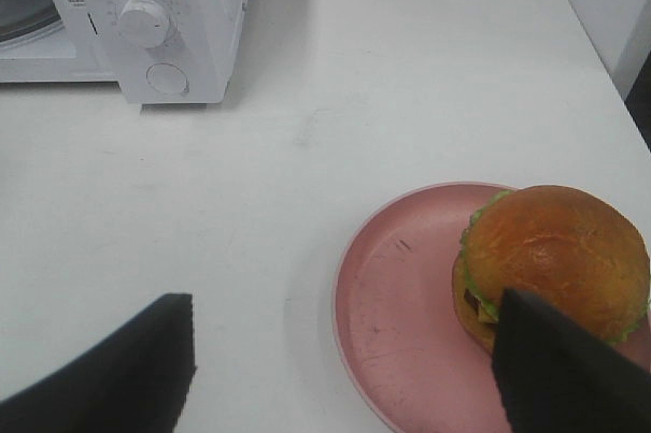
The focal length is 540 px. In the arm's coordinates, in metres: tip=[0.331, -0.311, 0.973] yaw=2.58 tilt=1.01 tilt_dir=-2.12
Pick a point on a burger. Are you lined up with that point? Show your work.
Burger: at (556, 261)
Going straight down, the gripper lands: below the picture
Offset right in the picture ~ 0.118 m
Offset up in the picture ~ 0.099 m
Picture right, in the arm's axes = (cos(yaw), sin(yaw)) = (cos(2.58), sin(2.58)) = (-0.846, 0.533)
Picture up, in the arm's axes = (-sin(yaw), cos(yaw)) = (-0.533, -0.846)
Move = offset right * picture right + offset up * picture up = 0.118 * (-0.846, 0.533) + 0.099 * (-0.533, -0.846) = (-0.153, -0.021) m
New position = tip + move = (0.331, -0.311) + (-0.153, -0.021) = (0.178, -0.332) m
Distance to move = sqrt((-0.153)**2 + (-0.021)**2) = 0.154 m
Lined up (within 0.02 m)? 0.154 >= 0.02, so no
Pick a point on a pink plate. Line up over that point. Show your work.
Pink plate: at (393, 330)
Going straight down, the gripper lands: below the picture
Offset right in the picture ~ 0.035 m
Offset up in the picture ~ 0.099 m
Picture right, in the arm's axes = (cos(yaw), sin(yaw)) = (cos(2.58), sin(2.58)) = (-0.846, 0.533)
Picture up, in the arm's axes = (-sin(yaw), cos(yaw)) = (-0.533, -0.846)
Move = offset right * picture right + offset up * picture up = 0.035 * (-0.846, 0.533) + 0.099 * (-0.533, -0.846) = (-0.082, -0.065) m
New position = tip + move = (0.331, -0.311) + (-0.082, -0.065) = (0.249, -0.376) m
Distance to move = sqrt((-0.082)**2 + (-0.065)**2) = 0.105 m
Lined up before the move (within 0.02 m)? 0.105 >= 0.02, so no
